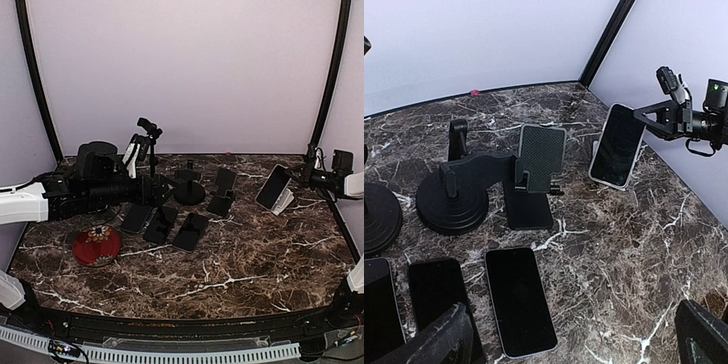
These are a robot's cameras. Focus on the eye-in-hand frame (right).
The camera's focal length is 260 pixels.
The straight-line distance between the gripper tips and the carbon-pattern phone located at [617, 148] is 401 millimetres.
